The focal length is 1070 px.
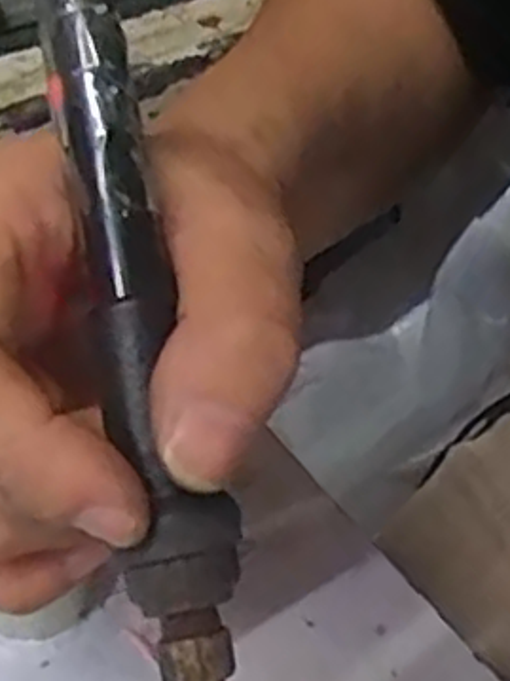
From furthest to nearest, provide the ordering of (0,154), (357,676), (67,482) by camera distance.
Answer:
(357,676), (0,154), (67,482)

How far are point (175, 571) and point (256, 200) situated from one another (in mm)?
74

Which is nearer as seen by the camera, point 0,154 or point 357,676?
point 0,154

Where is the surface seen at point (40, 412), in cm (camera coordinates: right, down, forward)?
(-3.3, 1.1, 17.0)

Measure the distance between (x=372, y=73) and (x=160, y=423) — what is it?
189 mm

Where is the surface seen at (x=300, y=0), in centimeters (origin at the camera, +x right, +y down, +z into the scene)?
(1.5, -11.4, 35.9)

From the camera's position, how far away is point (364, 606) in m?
0.296

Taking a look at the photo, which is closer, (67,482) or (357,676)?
(67,482)

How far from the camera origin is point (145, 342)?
18.6 cm

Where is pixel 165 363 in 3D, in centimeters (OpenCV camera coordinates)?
(-1.5, 0.4, 18.0)

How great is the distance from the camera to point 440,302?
0.791 m

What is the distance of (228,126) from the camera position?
26.0 cm

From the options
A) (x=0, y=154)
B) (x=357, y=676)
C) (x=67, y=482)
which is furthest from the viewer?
(x=357, y=676)

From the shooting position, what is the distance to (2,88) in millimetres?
450

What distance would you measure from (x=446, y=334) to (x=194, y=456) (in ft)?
2.003

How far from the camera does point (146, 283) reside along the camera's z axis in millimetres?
192

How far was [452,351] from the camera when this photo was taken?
2.482ft

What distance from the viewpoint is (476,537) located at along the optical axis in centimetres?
37.9

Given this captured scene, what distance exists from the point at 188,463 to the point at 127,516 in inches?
0.50

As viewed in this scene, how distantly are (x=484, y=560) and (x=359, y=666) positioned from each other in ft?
0.338

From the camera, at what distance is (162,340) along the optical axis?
185mm
